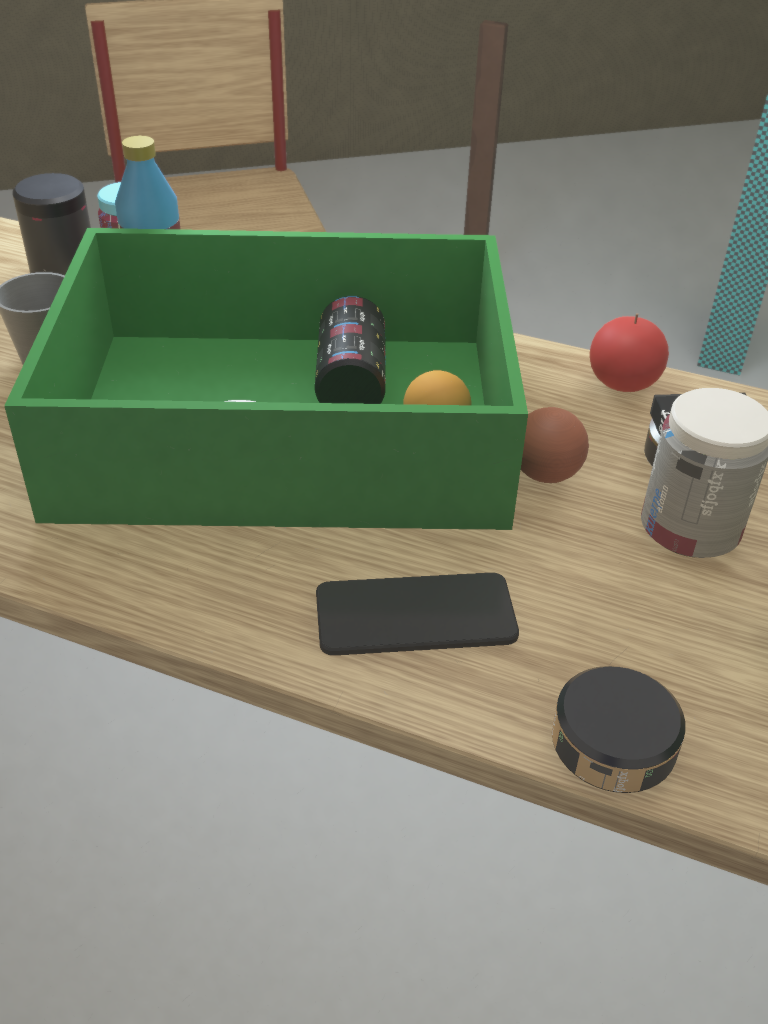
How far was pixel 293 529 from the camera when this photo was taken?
0.87 metres

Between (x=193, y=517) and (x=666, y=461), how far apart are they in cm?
38.7

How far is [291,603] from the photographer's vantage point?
807 millimetres

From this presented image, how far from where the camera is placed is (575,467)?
2.932ft

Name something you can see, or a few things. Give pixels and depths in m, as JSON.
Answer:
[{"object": "phone", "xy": [415, 613], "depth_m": 0.791}, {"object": "ball", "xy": [553, 445], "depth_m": 0.879}]

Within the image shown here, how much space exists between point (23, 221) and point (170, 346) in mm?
216

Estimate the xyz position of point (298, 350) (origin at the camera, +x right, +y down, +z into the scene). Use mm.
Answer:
(-88, -167, 1074)

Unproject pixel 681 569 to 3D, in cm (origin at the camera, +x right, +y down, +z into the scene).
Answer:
(24.2, 4.7, 84.5)

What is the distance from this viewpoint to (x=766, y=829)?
26.22 inches

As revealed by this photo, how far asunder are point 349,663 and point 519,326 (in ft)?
7.34

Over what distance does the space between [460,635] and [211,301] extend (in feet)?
1.57

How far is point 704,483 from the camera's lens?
0.80m

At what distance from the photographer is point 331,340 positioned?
38.47 inches

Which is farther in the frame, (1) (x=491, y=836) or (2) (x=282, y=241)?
(1) (x=491, y=836)

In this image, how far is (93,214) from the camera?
10.951 feet

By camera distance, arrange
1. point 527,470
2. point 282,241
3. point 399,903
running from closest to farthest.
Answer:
point 527,470 < point 282,241 < point 399,903

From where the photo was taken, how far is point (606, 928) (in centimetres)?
156.7

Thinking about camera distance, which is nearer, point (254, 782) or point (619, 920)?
point (619, 920)
